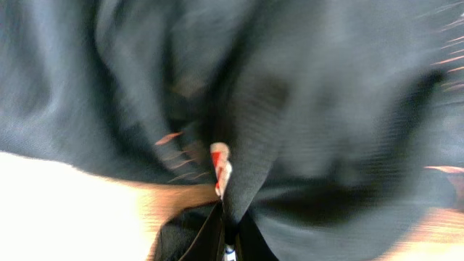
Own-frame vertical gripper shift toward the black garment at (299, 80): Up.
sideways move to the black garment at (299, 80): Right 3.4 cm.
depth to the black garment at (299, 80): 11.8 cm.
